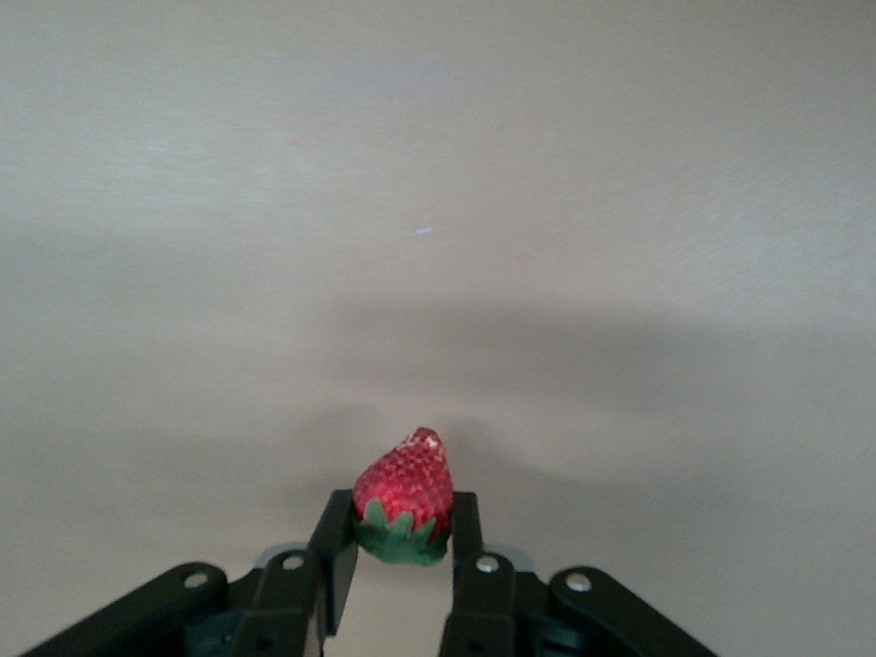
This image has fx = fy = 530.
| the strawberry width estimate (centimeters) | 2.7 |
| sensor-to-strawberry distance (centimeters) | 13.6 |
